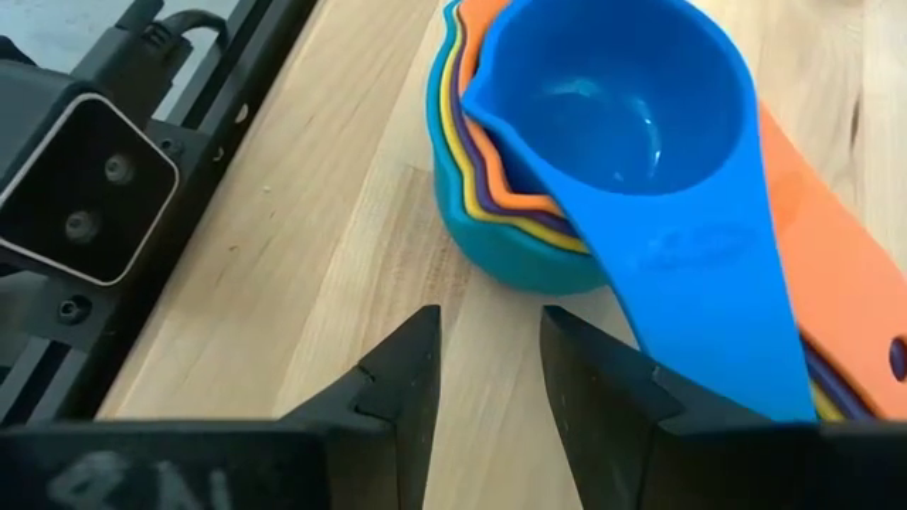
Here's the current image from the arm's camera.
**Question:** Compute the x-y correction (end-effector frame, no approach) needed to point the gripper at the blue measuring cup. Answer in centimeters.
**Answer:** right: 3.3 cm, up: 5.2 cm

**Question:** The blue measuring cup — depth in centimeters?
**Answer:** roughly 12.7 cm

